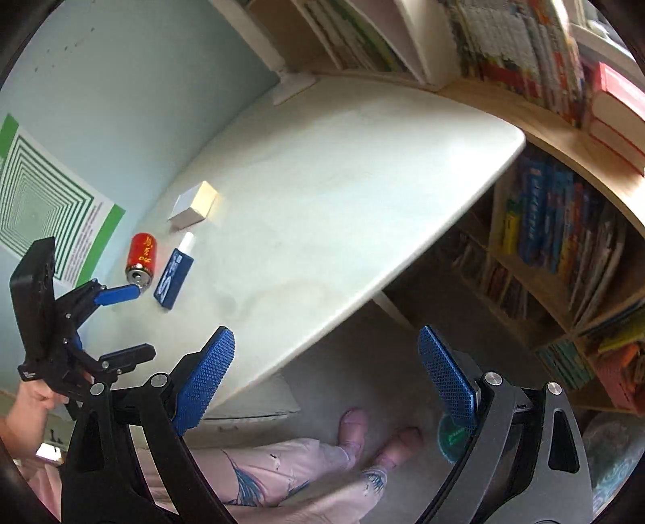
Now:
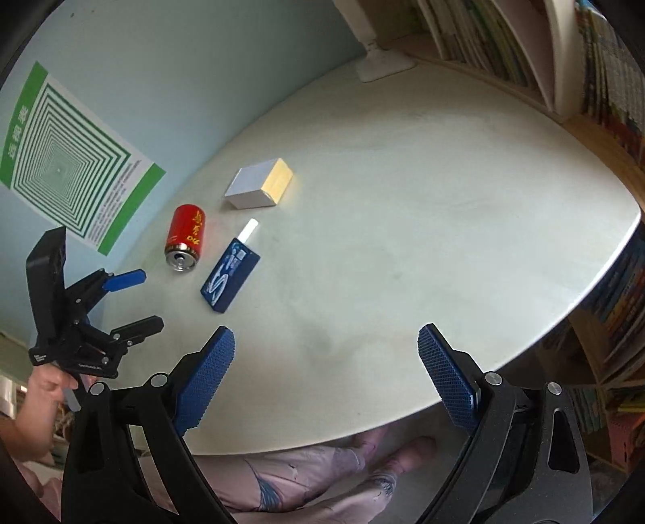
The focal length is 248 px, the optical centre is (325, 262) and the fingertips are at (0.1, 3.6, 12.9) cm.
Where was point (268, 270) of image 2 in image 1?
[199, 267]
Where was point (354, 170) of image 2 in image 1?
[256, 178]
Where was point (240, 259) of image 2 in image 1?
[178, 262]
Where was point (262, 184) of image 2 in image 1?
[191, 202]
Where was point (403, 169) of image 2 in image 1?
[289, 167]
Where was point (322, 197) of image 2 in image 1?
[235, 203]
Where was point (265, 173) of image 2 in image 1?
[194, 194]
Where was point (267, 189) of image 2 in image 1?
[195, 206]
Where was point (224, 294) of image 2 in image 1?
[169, 292]
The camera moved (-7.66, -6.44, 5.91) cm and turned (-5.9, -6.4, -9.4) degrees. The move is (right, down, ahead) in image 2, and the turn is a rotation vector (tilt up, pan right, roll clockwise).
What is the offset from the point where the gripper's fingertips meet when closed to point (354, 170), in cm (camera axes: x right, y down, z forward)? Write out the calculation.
In image 1: (256, 178)
Lens distortion: too large to triangulate
Estimated depth ~ 28.7 cm
Right of the camera ~ 3.5 cm
Down from the camera ~ -11.3 cm
Offset = (right, down, depth) - fingertips = (3.5, -11.3, 28.7) - (0.1, 3.6, 12.9) = (3.4, -14.9, 15.8) cm
Is that point where the fingertips would close? no
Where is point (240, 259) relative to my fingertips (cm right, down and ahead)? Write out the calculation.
In image 1: (178, 262)
Lens distortion: too large to triangulate
Estimated depth ~ 29.0 cm
Right of the camera ~ -10.5 cm
Down from the camera ~ -0.4 cm
Offset = (right, down, depth) - fingertips = (-10.5, -0.4, 29.0) - (0.1, 3.6, 12.9) = (-10.6, -4.0, 16.1) cm
Is that point where the fingertips would close? no
